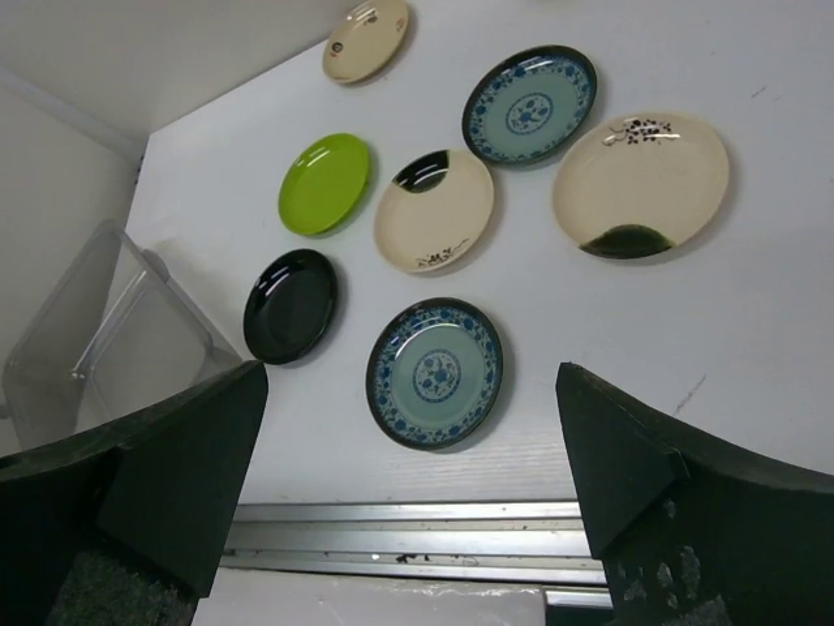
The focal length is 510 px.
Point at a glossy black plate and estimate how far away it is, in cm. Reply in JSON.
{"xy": [291, 305], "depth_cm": 64.2}
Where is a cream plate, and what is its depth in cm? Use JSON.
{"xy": [641, 183], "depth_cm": 47.1}
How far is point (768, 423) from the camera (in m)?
0.364
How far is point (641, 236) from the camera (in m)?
0.452
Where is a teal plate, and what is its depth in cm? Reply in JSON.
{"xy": [435, 365], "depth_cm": 51.3}
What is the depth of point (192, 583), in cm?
10.5
